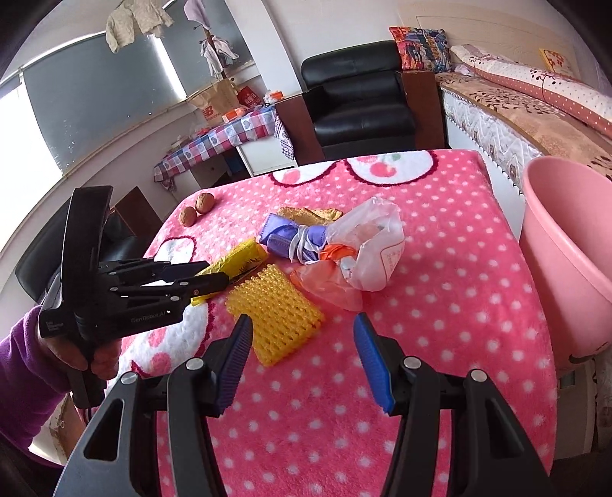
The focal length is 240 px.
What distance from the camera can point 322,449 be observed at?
99mm

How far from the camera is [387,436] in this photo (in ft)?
0.306

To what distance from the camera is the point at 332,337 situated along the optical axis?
0.497 ft

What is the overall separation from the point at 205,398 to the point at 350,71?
183.2cm

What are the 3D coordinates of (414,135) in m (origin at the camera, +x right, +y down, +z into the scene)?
(0.593, -0.673, 1.046)

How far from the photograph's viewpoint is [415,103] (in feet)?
2.997

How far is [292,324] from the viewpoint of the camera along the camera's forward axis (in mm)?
156

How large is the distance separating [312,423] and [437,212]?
201mm

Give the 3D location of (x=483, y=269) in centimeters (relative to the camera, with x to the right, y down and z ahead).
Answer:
(13.0, 0.7, 13.5)

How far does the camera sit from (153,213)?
41.47 inches

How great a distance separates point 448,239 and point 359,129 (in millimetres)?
1170

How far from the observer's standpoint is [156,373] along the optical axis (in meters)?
0.170

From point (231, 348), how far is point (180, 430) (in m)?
0.044

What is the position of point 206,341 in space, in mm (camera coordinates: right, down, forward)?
(-85, 71, 184)

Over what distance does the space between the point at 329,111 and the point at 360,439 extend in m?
1.539

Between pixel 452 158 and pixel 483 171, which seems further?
pixel 452 158

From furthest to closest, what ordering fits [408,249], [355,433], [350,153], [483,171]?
[350,153] → [483,171] → [408,249] → [355,433]

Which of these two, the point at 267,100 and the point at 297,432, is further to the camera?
the point at 267,100

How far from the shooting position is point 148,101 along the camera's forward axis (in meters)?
1.471

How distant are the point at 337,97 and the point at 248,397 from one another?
1.738 meters

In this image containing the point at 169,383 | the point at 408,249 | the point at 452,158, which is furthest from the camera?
the point at 452,158

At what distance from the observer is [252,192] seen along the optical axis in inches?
13.77

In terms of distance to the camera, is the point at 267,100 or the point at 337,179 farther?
the point at 267,100
